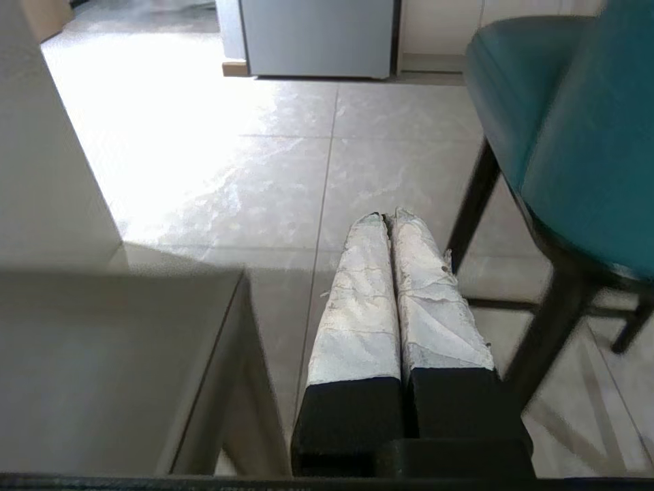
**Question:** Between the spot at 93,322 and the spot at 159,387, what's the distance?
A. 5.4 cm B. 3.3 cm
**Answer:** A

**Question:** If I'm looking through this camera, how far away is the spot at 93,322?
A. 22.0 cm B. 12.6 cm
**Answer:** A

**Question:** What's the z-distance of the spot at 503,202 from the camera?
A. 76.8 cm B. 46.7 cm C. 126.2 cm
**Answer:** C

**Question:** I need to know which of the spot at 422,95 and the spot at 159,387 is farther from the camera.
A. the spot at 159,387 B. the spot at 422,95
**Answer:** B

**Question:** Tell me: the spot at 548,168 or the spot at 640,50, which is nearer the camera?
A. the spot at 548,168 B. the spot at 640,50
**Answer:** B

